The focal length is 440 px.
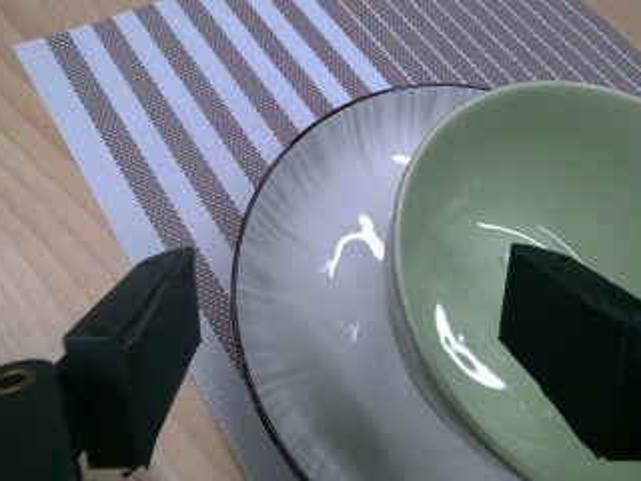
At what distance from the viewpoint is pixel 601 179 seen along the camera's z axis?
0.522ft

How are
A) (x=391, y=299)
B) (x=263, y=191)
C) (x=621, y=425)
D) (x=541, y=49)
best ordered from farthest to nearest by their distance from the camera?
(x=541, y=49) > (x=263, y=191) > (x=391, y=299) > (x=621, y=425)

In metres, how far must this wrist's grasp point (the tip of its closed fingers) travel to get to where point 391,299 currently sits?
0.015

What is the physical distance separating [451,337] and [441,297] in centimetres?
1.6

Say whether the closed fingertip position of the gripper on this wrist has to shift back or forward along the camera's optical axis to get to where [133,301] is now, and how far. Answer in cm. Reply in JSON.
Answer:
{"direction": "back", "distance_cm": 4.0}

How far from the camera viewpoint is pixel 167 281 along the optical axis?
81mm

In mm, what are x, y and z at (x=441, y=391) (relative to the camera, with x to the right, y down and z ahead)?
(27, 34, 99)

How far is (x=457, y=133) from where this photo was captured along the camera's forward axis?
5.41 inches

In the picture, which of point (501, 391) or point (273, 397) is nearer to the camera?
point (273, 397)

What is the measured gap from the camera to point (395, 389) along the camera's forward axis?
16.2cm

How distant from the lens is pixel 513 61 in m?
0.244

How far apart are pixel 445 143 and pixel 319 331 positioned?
0.081 meters

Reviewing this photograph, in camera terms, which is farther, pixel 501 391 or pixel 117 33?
pixel 117 33

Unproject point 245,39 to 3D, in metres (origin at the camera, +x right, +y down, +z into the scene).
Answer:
(-0.039, -0.105, 0.226)

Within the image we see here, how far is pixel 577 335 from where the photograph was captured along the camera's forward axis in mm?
76

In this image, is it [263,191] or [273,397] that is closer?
[273,397]

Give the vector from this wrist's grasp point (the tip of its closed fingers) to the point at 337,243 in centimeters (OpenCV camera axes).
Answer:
(-0.1, -0.5, 6.7)

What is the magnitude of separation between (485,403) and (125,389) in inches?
5.60

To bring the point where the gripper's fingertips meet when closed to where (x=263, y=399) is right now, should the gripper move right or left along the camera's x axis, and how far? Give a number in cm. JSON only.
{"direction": "left", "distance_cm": 2.5}

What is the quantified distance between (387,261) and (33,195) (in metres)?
0.154

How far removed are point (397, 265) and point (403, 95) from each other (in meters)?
0.104

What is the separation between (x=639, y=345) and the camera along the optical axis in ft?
0.212

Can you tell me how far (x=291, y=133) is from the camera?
0.679 feet

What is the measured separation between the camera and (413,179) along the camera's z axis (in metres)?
0.123

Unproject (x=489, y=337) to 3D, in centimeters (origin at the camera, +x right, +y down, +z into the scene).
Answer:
(6.8, 3.9, 17.6)

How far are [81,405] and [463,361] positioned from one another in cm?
14.4

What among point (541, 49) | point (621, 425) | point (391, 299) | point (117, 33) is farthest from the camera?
point (541, 49)
